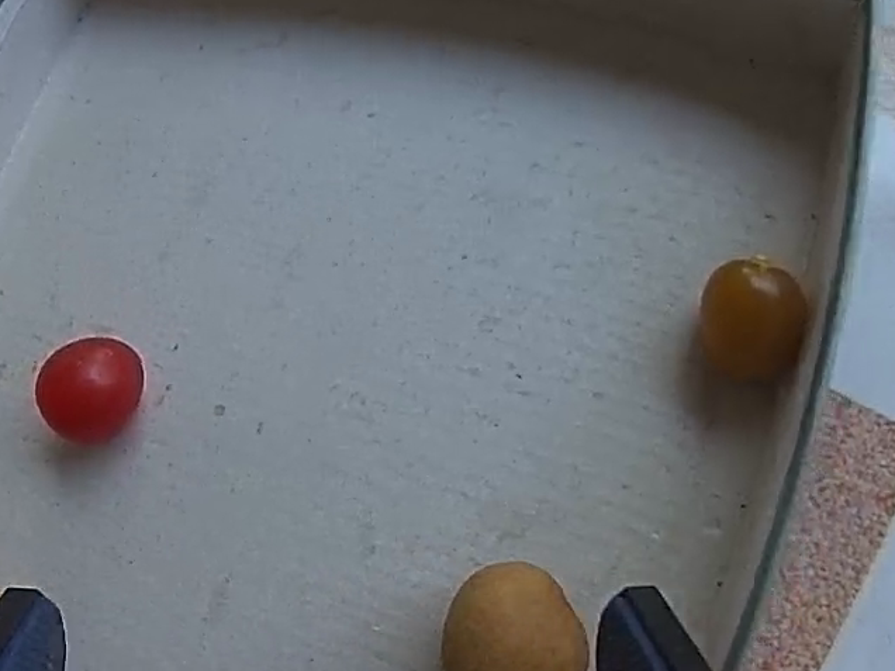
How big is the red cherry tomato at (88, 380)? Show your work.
True size ~ 2.2 cm
Edge pixels: (88, 338), (88, 442)
Size in the image = 442 - 338 = 104 px
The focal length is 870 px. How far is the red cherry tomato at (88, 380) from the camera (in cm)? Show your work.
Distance from the camera = focal length * true size / size in the image = 870 * 2.2 / 104 = 18.4 cm
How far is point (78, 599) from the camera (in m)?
0.186
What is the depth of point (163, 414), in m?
0.189
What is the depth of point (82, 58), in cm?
22.5
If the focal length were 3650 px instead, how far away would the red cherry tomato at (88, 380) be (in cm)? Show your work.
Distance from the camera = focal length * true size / size in the image = 3650 * 2.2 / 104 = 77.2 cm
